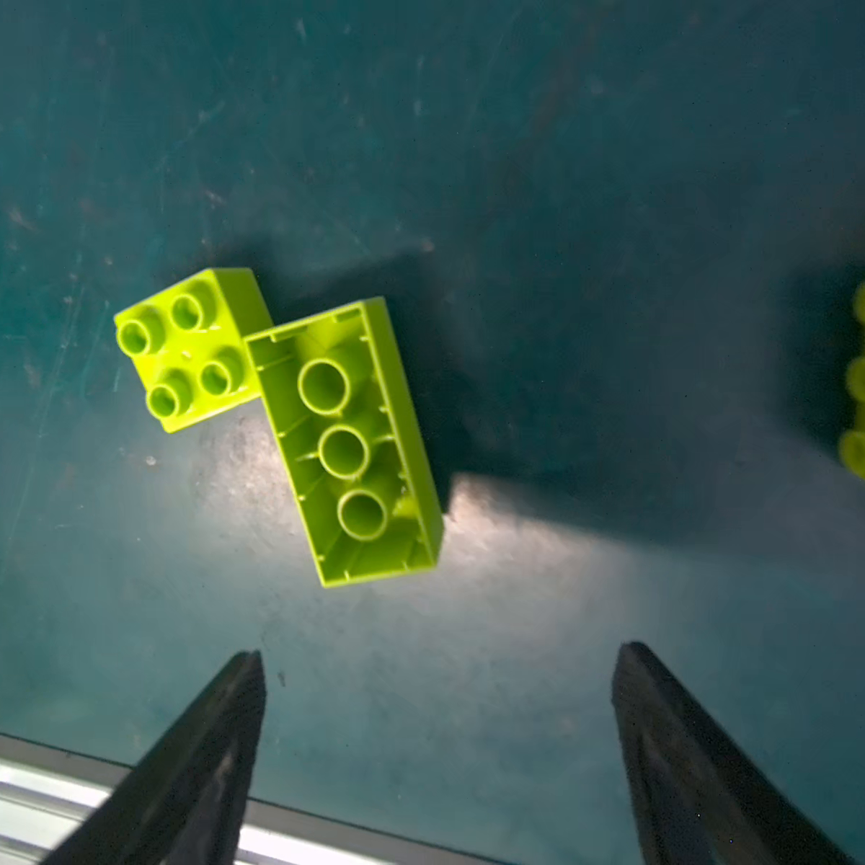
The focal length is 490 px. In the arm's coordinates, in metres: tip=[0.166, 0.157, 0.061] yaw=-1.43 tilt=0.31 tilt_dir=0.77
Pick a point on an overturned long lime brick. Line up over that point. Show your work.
Overturned long lime brick: at (344, 442)
Going straight down, the gripper lands at: (447, 542)
Error right in the picture ≈ -0.025 m
Error up in the picture ≈ 0.033 m
Picture right, in the arm's axes = (cos(yaw), sin(yaw)) = (cos(-1.43), sin(-1.43)) = (0.140, -0.990)
Picture up, in the arm's axes = (-sin(yaw), cos(yaw)) = (0.990, 0.140)
Move = error right × picture right + error up × picture up = -0.025 × (0.140, -0.990) + 0.033 × (0.990, 0.140) = (0.029, 0.029) m
Goal = tip + move = (0.166, 0.157) + (0.029, 0.029) = (0.195, 0.186) m
Distance to move = √(0.029² + 0.029²) = 0.041 m
Lined up before the move (within 0.02 m)? 0.041 ≥ 0.02, so no
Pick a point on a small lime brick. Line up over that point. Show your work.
Small lime brick: at (189, 348)
Going straight down, the gripper lands at: (447, 542)
Error right in the picture ≈ -0.064 m
Error up in the picture ≈ 0.056 m
Picture right, in the arm's axes = (cos(yaw), sin(yaw)) = (cos(-1.43), sin(-1.43)) = (0.140, -0.990)
Picture up, in the arm's axes = (-sin(yaw), cos(yaw)) = (0.990, 0.140)
Move = error right × picture right + error up × picture up = -0.064 × (0.140, -0.990) + 0.056 × (0.990, 0.140) = (0.046, 0.071) m
Goal = tip + move = (0.166, 0.157) + (0.046, 0.071) = (0.212, 0.228) m
Distance to move = √(0.046² + 0.071²) = 0.085 m
Lined up before the move (within 0.02 m)? 0.085 ≥ 0.02, so no
